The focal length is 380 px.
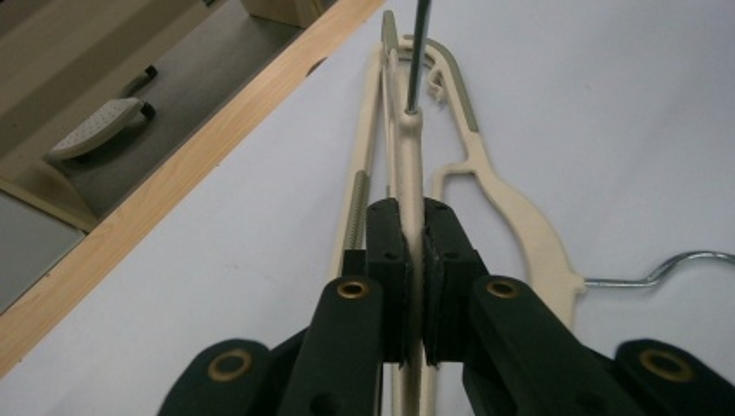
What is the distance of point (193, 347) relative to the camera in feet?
0.765

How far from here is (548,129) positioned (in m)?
0.237

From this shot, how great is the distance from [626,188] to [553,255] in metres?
0.057

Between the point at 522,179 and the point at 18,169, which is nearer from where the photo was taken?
the point at 522,179

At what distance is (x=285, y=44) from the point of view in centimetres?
159.1

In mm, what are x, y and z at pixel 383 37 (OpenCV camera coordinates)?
(14, -149, 327)

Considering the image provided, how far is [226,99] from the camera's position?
1507mm

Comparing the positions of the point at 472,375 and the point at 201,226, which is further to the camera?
the point at 201,226

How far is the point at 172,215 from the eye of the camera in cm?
30.5

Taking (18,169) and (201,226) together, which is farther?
(18,169)

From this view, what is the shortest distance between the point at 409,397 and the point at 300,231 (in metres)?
0.178

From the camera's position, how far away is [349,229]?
0.238 metres

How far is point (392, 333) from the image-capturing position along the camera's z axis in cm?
8.1

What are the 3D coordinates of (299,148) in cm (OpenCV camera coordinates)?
(-5.5, -4.8, 30.0)

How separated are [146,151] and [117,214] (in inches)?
51.83

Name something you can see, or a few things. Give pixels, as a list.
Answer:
- top hanger (408, 163)

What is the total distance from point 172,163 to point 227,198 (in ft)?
0.409

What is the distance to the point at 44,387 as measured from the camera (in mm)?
253
